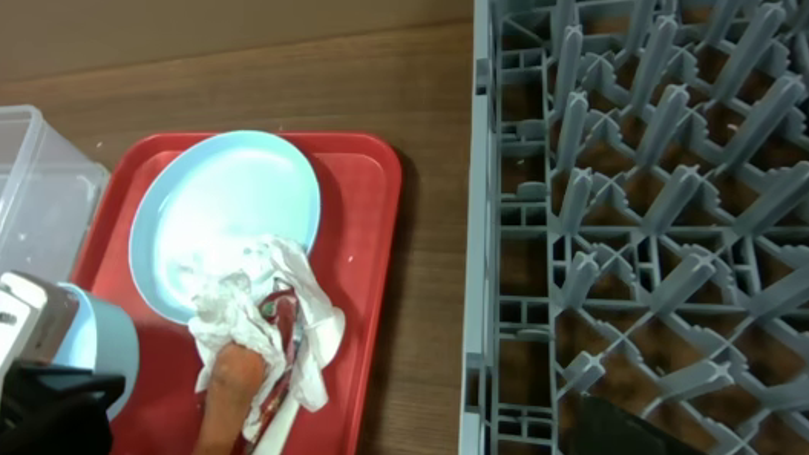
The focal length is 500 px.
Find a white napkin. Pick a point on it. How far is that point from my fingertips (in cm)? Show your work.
Where the fingertips would meet: pixel (335, 418), depth ≈ 9.5 cm
White napkin: pixel (227, 320), depth ≈ 36.2 cm
Forward = object depth - fingertip depth = 36.2 - 9.5 = 26.7 cm
Right of the fingertips ≈ -7.9 cm
Down from the fingertips ≈ 2.7 cm
Total distance = √(forward² + right² + down²) = √(26.7² + (-7.9)² + 2.7²) = 28.0 cm
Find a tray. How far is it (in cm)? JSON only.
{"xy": [353, 161], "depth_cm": 43.6}
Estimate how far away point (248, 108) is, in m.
0.505
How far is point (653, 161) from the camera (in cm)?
33.8
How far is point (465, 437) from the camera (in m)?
0.236
